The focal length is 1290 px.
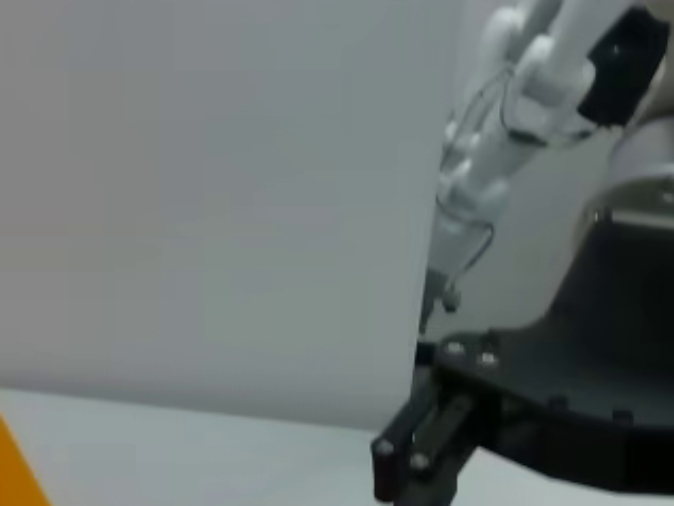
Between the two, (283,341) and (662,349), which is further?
(283,341)

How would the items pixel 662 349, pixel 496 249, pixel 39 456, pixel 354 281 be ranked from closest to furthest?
pixel 662 349, pixel 39 456, pixel 354 281, pixel 496 249

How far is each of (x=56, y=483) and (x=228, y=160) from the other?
0.701ft

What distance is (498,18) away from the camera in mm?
2104

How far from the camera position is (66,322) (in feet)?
2.577

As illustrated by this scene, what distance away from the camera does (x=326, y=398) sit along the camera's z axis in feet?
2.623

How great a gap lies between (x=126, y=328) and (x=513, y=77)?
118.7 cm

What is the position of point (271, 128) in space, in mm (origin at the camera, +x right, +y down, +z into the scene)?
(-38, -72, 750)

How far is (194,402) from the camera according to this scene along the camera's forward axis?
800 mm

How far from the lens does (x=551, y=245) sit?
2507 mm

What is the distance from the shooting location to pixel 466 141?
6.516 feet

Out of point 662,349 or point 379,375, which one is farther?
point 379,375

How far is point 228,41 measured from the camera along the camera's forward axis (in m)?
0.735

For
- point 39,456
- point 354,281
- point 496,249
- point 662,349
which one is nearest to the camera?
point 662,349

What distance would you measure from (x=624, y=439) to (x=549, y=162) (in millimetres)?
2133

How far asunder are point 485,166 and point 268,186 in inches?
45.85

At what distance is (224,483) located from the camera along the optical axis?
693mm

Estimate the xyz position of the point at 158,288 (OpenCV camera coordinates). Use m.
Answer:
(-0.108, 0.021, 0.779)

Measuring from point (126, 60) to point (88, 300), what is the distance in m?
0.149

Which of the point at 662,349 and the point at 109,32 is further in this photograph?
the point at 109,32

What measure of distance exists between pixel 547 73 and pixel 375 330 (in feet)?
3.616

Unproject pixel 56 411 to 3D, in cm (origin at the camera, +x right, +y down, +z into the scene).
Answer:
(-16.7, 9.5, 75.7)

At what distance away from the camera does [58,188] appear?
760mm
